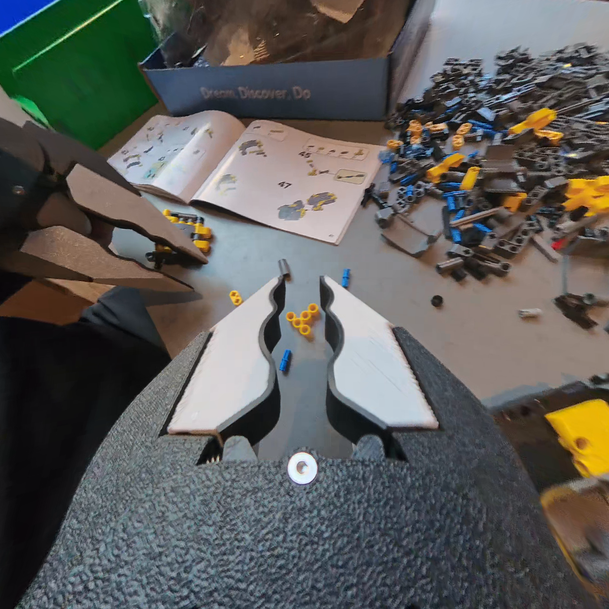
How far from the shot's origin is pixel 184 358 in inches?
3.25

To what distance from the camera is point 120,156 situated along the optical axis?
35.5cm

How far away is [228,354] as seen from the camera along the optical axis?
0.276ft

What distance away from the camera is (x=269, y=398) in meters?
0.070

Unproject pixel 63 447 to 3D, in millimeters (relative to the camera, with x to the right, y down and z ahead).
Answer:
(-161, 96, 171)

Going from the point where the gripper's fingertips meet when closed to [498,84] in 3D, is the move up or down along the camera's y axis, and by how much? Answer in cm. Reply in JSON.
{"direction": "up", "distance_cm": 20.4}

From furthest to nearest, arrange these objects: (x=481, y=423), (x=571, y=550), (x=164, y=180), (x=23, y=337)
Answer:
1. (x=164, y=180)
2. (x=23, y=337)
3. (x=571, y=550)
4. (x=481, y=423)

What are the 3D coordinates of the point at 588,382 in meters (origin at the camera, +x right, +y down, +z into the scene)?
(0.160, 0.044, 0.145)

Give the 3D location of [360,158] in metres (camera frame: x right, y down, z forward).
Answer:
(0.056, -0.148, 0.258)

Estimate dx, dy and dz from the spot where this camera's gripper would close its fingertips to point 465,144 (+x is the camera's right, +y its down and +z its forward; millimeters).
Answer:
(150, -134, 84)

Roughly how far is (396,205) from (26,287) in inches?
39.15

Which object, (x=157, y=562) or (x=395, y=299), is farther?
(x=395, y=299)

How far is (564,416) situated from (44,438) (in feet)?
0.956

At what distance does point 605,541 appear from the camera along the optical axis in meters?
0.090

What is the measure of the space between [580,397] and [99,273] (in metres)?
0.284

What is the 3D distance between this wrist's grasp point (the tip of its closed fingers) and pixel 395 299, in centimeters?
7.8

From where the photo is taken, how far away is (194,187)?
0.950ft

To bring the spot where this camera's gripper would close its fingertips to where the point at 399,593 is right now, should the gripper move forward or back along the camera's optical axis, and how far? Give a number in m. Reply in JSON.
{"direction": "back", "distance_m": 0.115}

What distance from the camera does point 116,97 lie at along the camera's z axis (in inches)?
14.50

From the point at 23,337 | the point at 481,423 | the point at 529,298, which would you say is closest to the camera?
the point at 481,423

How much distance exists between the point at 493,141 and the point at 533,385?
0.681 ft

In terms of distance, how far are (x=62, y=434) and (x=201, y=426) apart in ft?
0.619

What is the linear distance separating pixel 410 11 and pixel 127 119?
403 mm

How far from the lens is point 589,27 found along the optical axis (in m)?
0.267

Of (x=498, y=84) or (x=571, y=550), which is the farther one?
(x=498, y=84)

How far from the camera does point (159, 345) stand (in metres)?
0.316

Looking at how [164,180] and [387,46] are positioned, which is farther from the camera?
[164,180]
